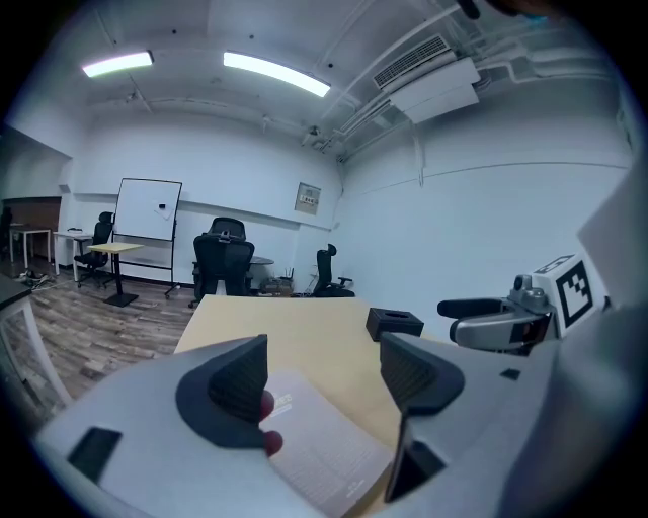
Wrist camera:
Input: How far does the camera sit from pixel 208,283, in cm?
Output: Its depth is about 116 centimeters.
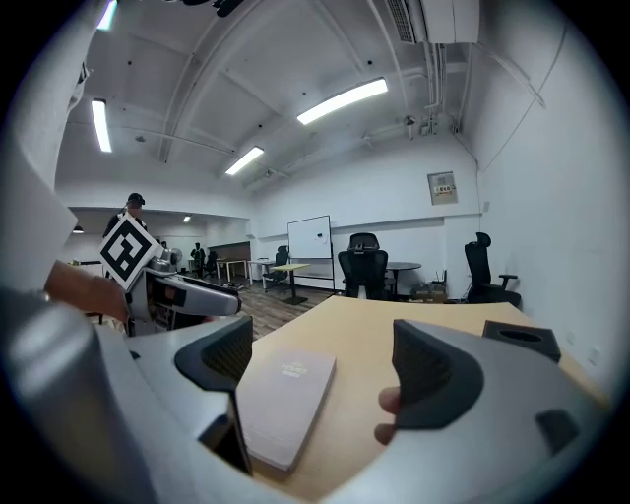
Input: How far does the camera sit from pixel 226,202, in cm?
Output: Its depth is about 377 centimeters.
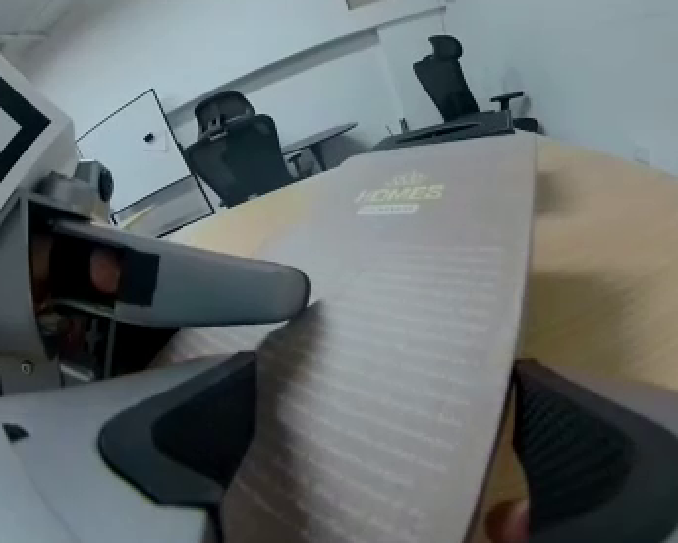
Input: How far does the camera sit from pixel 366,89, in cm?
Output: Its depth is about 235 centimeters.
